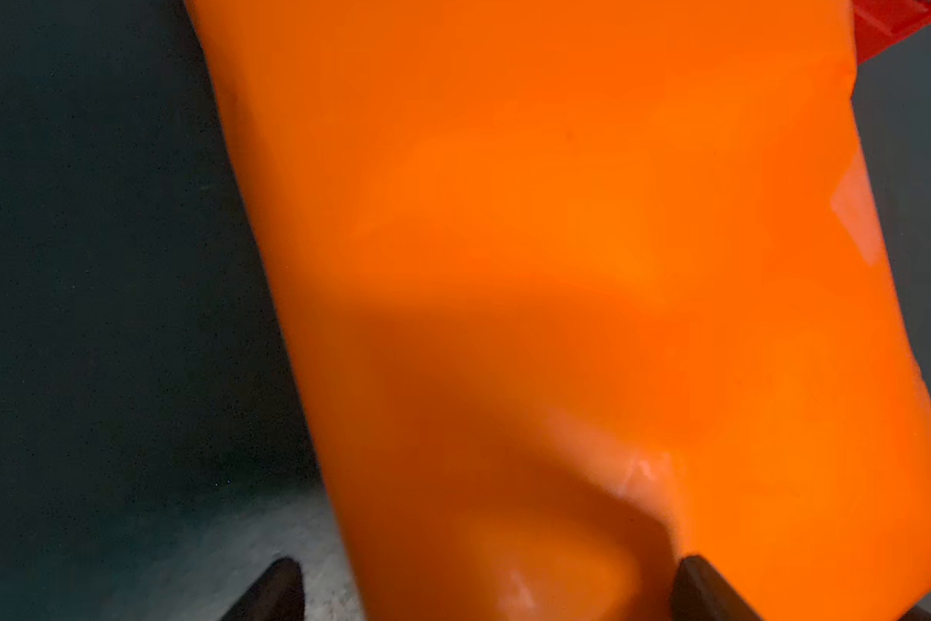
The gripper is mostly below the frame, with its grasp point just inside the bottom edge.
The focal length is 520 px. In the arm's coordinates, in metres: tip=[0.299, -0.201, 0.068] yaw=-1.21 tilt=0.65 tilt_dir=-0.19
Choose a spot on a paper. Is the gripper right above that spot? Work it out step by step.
Paper: at (553, 213)
Where the gripper would land: (480, 599)
Error right in the image ≈ 0.003 m
Error up in the image ≈ 0.062 m
Image right, in the arm's axes = (cos(yaw), sin(yaw)) = (cos(-1.21), sin(-1.21)) = (0.353, -0.936)
Image up, in the arm's axes = (-sin(yaw), cos(yaw)) = (0.936, 0.353)
Move = error right × image right + error up × image up = 0.003 × (0.353, -0.936) + 0.062 × (0.936, 0.353) = (0.059, 0.019) m
Target = tip + move = (0.299, -0.201) + (0.059, 0.019) = (0.358, -0.182) m
Distance to move = √(0.059² + 0.019²) = 0.062 m
Lined up (within 0.02 m)? 0.062 ≥ 0.02, so no
